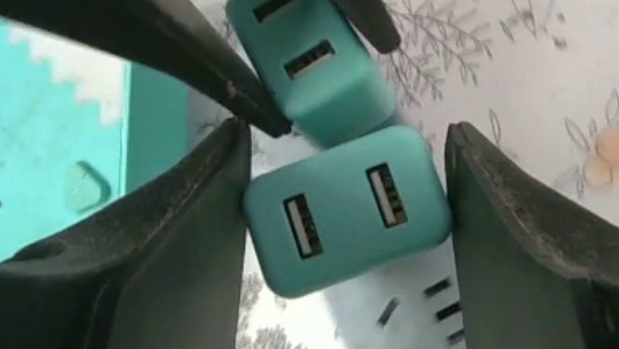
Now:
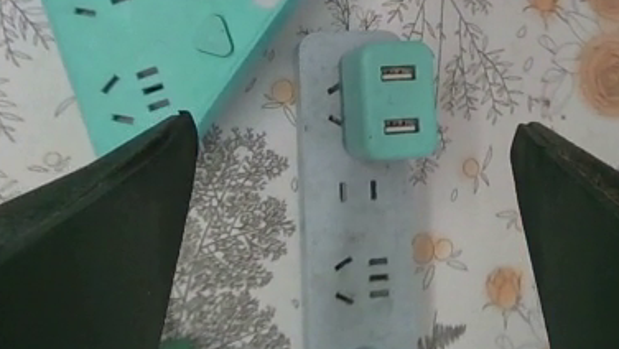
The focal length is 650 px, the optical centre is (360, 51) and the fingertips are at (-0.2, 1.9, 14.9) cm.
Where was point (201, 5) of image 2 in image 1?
[58, 165]
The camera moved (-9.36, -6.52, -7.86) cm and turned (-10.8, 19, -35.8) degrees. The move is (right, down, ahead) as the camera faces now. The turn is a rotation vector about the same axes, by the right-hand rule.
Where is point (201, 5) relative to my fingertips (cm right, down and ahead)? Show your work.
In image 1: (58, 165)
Lens distortion: small
Corrected for the turn = (58, 165) rotated by (10.8, -19, 35.8) degrees = (-230, -269)
Shift in x = -230 - 201 = -431 px
Pixels from centre = -230 - 360 = -590 px
Depth = (focal length * move right - pixels from centre * move ahead) / shift = (650 * (-9.36) - (-590) * (-7.86)) / (-431) = (-6084 - 4637.4) / (-431) = -10721.4 / (-431) = 24.9 cm
Right of the camera = (x - centre x) * depth / focal length = (201 - 360) * 24.9 / 650 = -6.1 cm
Down from the camera = (y - centre y) * depth / focal length = (5 - 51) * 24.9 / 650 = -1.8 cm
Offset = (right, down, depth) - fingertips = (-6.1, -1.8, 24.9) - (-0.2, 1.9, 14.9) = (-5.9, -3.7, 10.0) cm
Between the fingers? no
